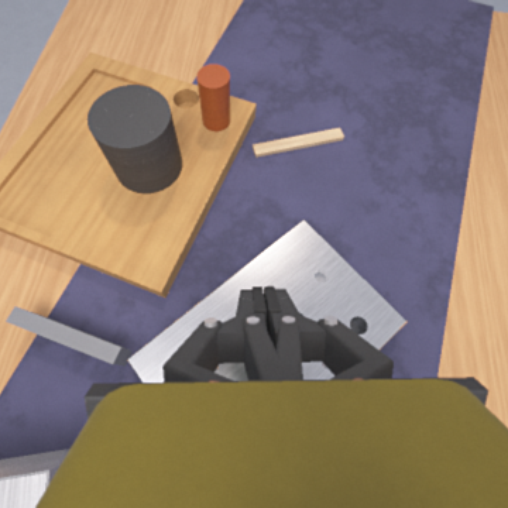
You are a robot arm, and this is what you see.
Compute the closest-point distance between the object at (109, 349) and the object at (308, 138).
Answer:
roughly 16.5 cm
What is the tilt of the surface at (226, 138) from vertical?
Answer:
roughly 89 degrees
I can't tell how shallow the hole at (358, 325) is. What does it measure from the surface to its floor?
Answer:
roughly 1.4 cm
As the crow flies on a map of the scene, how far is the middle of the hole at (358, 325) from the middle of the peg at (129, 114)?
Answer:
roughly 17.5 cm
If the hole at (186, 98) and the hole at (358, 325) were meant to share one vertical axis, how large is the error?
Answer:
roughly 20.9 cm
